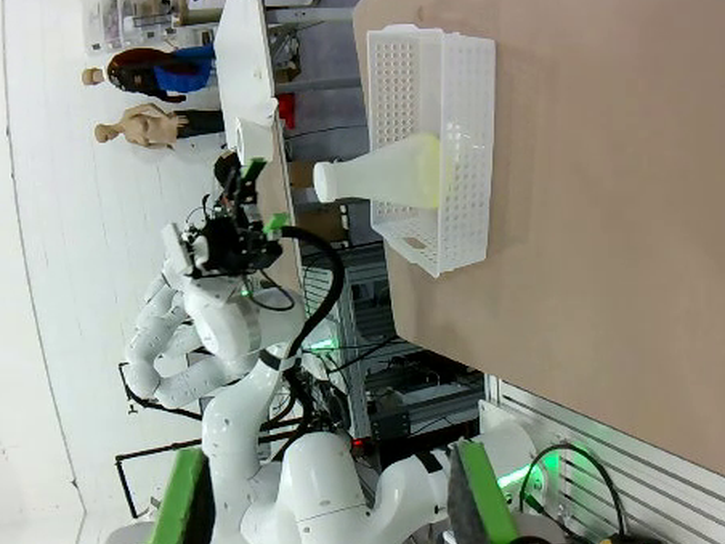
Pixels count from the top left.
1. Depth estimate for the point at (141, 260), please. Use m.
4.23 m
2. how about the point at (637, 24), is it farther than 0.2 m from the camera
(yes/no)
yes
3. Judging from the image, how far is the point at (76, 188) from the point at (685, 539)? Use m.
4.37 m
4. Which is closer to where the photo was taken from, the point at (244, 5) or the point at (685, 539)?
the point at (685, 539)
